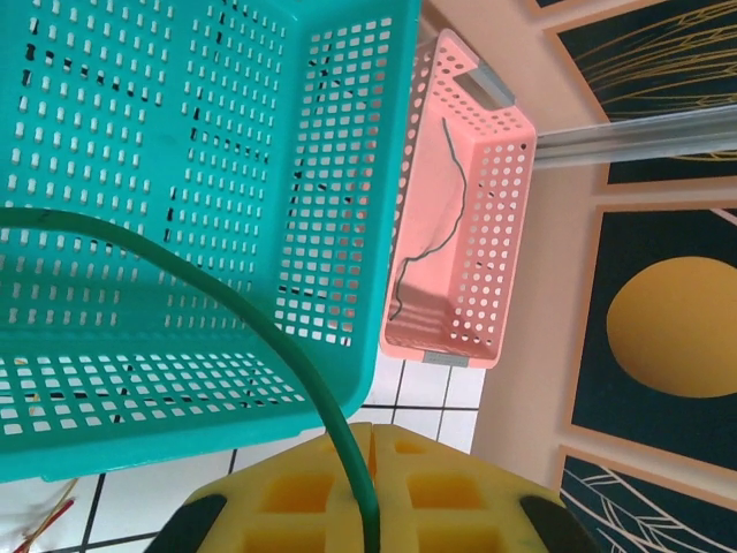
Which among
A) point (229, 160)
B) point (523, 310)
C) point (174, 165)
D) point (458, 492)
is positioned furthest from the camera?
point (523, 310)

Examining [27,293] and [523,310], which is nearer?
[27,293]

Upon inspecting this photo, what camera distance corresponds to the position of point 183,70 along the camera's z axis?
12.59 inches

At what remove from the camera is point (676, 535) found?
0.529 meters

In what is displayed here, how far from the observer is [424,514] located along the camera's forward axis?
6.0 cm

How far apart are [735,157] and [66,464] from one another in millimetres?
743

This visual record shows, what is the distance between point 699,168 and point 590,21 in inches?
10.61

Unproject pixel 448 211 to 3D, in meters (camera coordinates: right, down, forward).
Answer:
(0.101, -0.083, 0.562)

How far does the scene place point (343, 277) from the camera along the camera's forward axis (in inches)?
13.50

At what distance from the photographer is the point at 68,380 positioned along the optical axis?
0.808 ft

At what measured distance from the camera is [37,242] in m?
0.266

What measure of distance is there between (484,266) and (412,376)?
0.157 metres

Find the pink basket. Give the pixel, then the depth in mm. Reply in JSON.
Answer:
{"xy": [507, 230], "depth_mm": 545}

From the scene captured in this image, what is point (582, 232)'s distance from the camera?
677 millimetres

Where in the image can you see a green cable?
(366, 490)

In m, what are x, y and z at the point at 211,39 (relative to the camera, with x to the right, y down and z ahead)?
(-0.114, -0.175, 0.331)

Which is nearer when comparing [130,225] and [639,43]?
[130,225]

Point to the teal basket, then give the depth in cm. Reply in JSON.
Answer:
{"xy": [346, 173], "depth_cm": 34.9}

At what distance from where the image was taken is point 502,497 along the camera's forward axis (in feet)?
0.208

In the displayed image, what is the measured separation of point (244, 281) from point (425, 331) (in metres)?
0.255
